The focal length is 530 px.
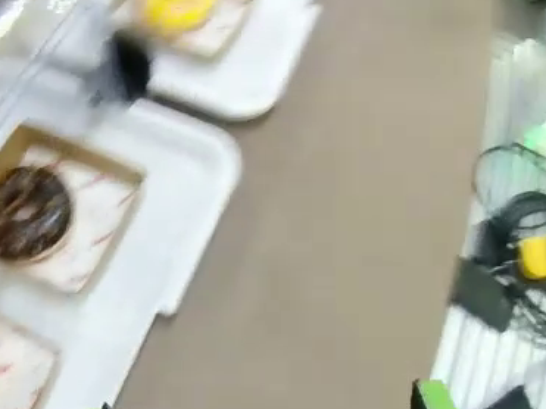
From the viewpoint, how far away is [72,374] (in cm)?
41.5

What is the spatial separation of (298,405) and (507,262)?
0.394 metres

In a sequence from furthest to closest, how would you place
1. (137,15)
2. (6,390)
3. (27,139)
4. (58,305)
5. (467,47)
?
(467,47) → (137,15) → (27,139) → (58,305) → (6,390)

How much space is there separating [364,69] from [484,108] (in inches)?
6.34

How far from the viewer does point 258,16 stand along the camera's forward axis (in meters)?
0.608

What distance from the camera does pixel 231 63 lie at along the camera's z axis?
22.40 inches

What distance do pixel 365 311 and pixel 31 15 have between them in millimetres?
386

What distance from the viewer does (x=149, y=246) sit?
0.473 metres

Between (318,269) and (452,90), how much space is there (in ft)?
0.978

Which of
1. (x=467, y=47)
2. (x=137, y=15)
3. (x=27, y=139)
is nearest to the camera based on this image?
(x=27, y=139)

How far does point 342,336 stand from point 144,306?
0.182 m

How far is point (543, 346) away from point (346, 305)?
0.374 meters

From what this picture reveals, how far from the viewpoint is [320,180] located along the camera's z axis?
541 millimetres

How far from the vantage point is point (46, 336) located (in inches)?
16.65

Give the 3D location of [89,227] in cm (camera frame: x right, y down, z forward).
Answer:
(-16.8, 1.9, 46.8)

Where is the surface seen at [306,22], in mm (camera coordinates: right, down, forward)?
(42, -211, 596)

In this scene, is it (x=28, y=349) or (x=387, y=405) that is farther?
(x=387, y=405)

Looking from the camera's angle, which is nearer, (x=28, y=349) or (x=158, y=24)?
(x=28, y=349)

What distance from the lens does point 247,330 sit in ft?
1.530

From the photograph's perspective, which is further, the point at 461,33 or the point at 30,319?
the point at 461,33

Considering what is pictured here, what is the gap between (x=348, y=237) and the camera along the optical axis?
1.709ft

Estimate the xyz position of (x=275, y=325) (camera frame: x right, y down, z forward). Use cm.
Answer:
(0.4, 10.9, 47.3)

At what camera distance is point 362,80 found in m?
0.604
